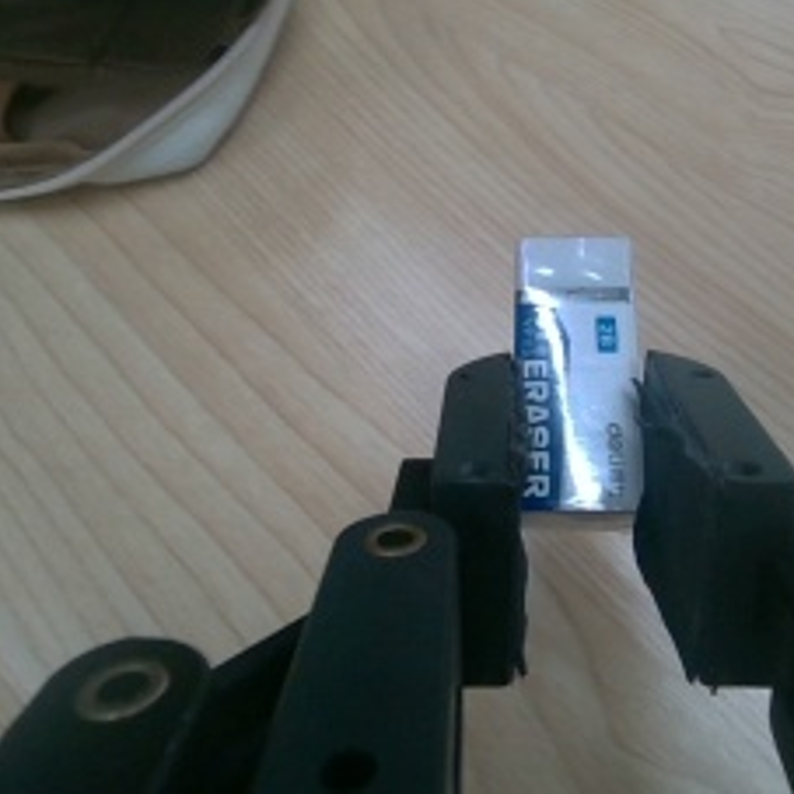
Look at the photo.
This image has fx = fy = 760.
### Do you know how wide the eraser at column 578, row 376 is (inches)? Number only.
0.6

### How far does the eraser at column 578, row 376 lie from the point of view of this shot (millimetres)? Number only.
96

